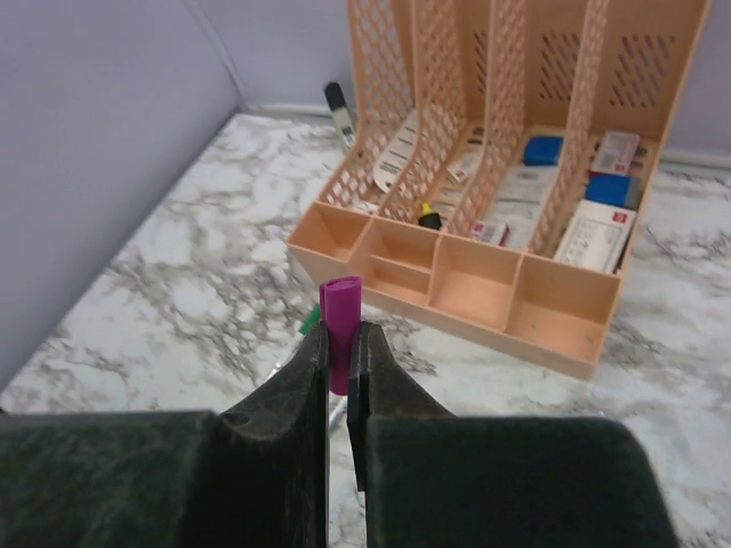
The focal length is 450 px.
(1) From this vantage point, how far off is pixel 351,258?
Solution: 45.9 cm
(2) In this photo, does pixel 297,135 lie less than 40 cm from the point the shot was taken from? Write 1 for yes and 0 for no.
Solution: 0
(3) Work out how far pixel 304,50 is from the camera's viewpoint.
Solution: 69.1 cm
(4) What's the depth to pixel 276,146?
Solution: 74.4 cm
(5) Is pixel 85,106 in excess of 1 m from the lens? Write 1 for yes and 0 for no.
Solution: 0
